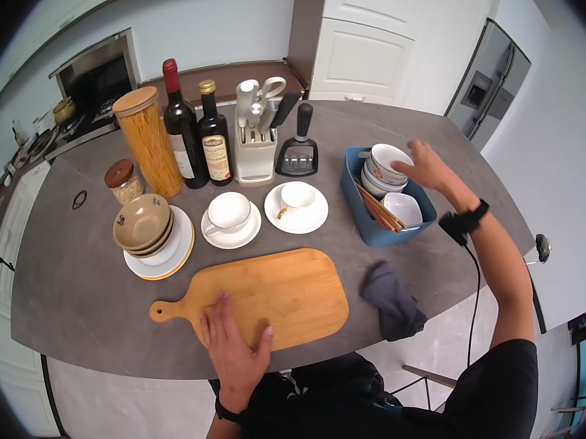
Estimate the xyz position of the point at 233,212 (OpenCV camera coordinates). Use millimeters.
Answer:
(-121, -15, 446)

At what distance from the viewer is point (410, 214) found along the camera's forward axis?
1.556 feet

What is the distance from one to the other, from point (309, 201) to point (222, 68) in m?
1.486

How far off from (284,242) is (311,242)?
5.8cm

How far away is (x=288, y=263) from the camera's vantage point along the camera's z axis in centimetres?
43.6

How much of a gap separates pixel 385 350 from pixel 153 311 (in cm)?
141.8

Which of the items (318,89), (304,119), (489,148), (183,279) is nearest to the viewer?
(183,279)

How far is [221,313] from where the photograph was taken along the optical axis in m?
0.329

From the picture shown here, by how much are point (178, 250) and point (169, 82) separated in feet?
1.102

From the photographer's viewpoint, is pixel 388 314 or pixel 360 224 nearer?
pixel 388 314

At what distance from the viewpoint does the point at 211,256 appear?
0.449m

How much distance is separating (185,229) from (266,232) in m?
0.179

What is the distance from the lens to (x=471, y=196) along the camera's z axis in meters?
0.286

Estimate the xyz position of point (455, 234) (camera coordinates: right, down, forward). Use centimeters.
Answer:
(30.5, 2.7, 34.4)

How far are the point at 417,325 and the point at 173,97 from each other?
2.163 feet

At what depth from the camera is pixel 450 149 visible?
794mm

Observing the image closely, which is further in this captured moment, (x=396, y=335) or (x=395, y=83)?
(x=395, y=83)

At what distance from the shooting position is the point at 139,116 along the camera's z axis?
325 millimetres

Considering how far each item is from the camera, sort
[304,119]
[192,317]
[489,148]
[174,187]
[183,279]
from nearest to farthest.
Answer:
1. [192,317]
2. [183,279]
3. [304,119]
4. [174,187]
5. [489,148]

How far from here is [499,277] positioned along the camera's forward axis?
9.70 inches

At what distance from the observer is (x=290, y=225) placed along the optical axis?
1.565ft

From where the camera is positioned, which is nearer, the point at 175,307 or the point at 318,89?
the point at 175,307

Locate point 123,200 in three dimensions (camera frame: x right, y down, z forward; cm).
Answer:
(-44.0, -5.2, 46.2)
